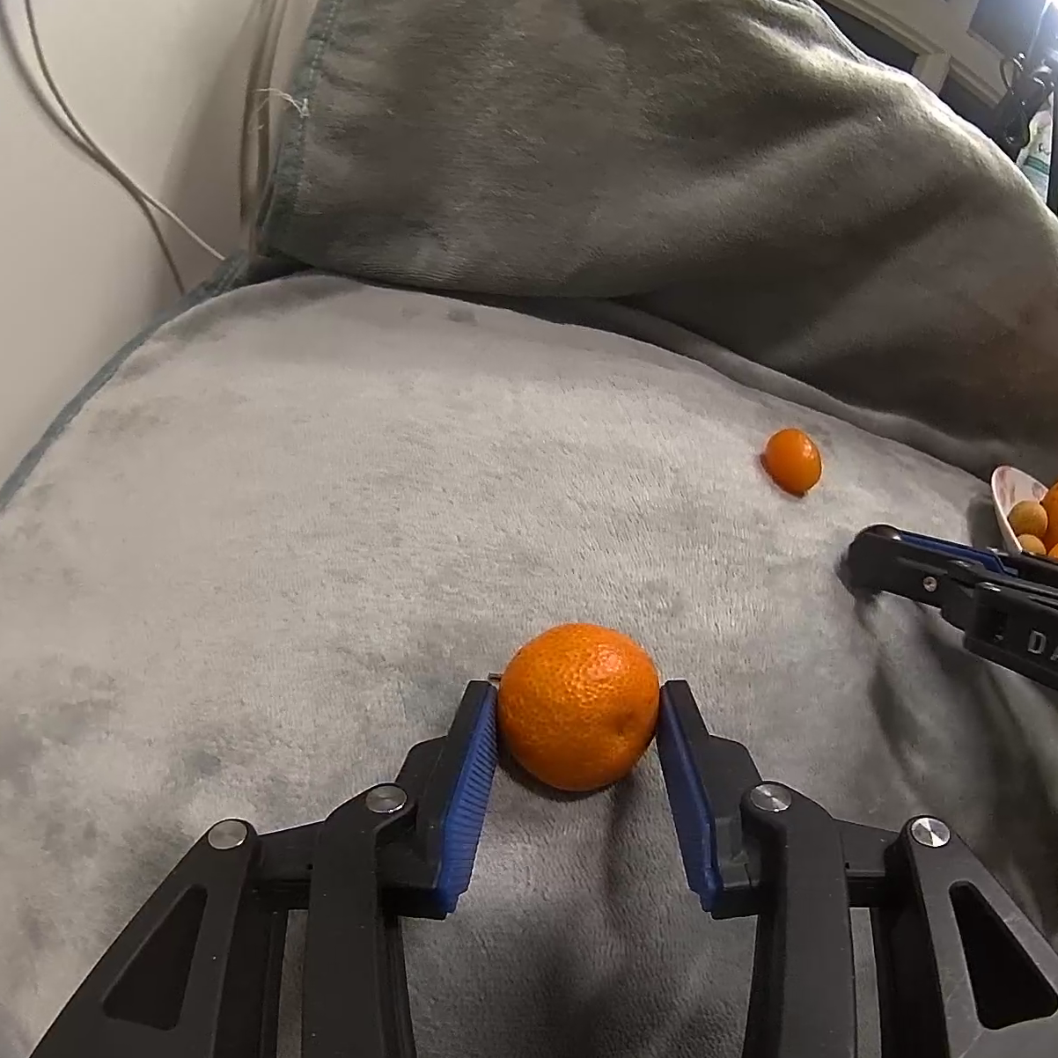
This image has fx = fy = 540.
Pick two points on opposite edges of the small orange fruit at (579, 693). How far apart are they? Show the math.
Real size ≈ 3.6 cm
Edge pixels: (561, 789), (592, 625)
Size in pixels = √((592 − 561)² + (789 − 625)²) = 167 px
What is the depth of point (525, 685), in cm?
10.8
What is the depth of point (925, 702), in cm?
16.2
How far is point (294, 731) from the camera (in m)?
0.106
